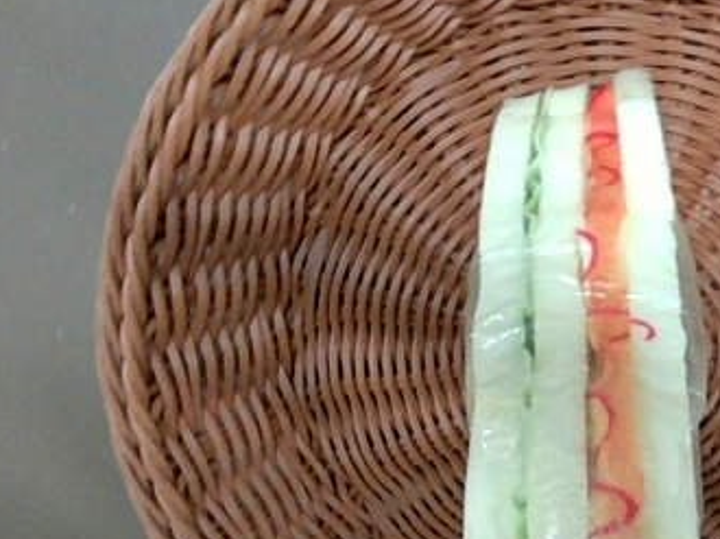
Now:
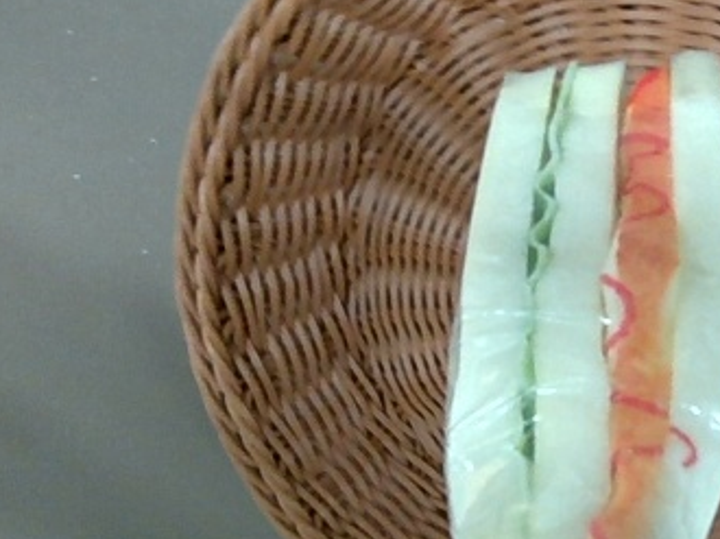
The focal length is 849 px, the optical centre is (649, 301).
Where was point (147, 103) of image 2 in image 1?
[66, 169]
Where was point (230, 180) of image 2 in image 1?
[162, 236]
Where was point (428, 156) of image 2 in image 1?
[382, 208]
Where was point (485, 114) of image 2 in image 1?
[446, 157]
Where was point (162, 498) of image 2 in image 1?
out of view
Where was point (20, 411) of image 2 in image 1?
out of view
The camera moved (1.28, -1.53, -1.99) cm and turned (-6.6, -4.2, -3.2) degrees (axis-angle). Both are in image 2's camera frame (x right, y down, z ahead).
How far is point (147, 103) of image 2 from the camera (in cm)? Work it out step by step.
In image 1: (66, 169)
Lens distortion: small
Without the rotation = (66, 169) rotated by (6.6, 4.2, 3.2) degrees = (150, 45)
Parallax in y = 45 - 103 = -58 px
Pixels from centre = 45 - 301 = -256 px
Depth = (focal length × move down - pixels from centre × move ahead) / parallax = (849 × (-1.53) - (-256) × (-1.99)) / (-58) = (-1298.97 - 509.44) / (-58) = -1808.41 / (-58) = 31.2 cm
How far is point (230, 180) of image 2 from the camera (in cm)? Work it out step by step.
In image 1: (162, 236)
Lens distortion: small
Without the rotation = (162, 236) rotated by (6.6, 4.2, 3.2) degrees = (241, 116)
Parallax in y = 116 - 180 = -64 px
Pixels from centre = 116 - 301 = -185 px
Depth = (focal length × move down - pixels from centre × move ahead) / parallax = (849 × (-1.53) - (-185) × (-1.99)) / (-64) = (-1298.97 - 368.15) / (-64) = -1667.12 / (-64) = 26.0 cm
